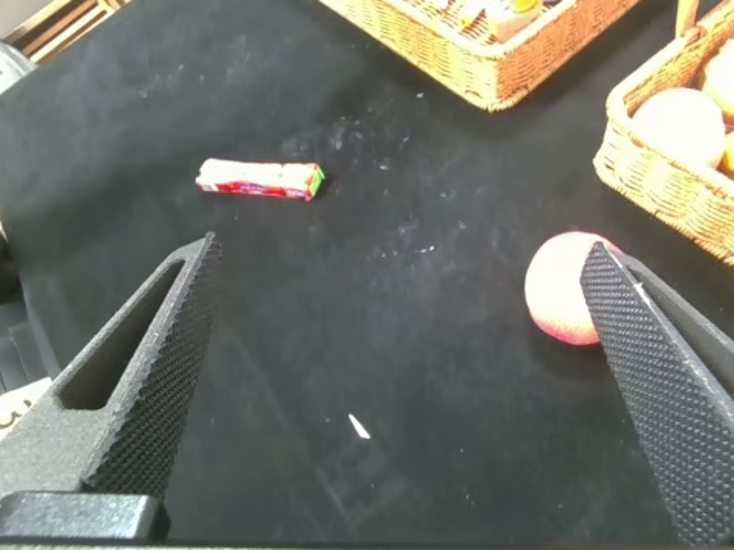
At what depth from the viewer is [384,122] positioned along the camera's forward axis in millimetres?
489

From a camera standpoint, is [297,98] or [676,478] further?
[297,98]

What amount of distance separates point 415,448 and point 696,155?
0.923ft

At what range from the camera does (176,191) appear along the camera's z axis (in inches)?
20.34

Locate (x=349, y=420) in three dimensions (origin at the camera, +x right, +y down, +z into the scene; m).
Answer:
(-0.013, 0.107, 0.364)

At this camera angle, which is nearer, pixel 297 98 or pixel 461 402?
pixel 461 402

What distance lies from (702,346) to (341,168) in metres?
0.405

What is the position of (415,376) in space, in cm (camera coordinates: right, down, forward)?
(3.5, 7.5, 36.6)

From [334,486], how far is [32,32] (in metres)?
2.455

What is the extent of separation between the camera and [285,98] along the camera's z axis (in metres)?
0.541

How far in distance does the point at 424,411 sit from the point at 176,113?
0.446 meters

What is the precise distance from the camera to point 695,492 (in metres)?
0.087

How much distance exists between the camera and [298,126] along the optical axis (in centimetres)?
51.6

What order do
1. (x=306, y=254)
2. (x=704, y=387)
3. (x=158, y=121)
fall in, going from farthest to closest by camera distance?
1. (x=158, y=121)
2. (x=306, y=254)
3. (x=704, y=387)

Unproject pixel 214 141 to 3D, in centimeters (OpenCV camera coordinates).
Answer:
(-16.5, -14.5, 53.7)

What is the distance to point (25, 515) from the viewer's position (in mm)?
62

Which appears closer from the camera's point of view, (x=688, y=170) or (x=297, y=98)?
(x=688, y=170)

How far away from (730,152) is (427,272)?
0.772ft

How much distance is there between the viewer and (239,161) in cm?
51.5

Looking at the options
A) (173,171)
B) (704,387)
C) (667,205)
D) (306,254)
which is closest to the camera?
(704,387)

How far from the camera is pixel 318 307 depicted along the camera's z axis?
0.414 meters

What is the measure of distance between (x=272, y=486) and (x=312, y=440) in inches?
1.67

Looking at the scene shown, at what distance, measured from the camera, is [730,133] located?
0.364 metres
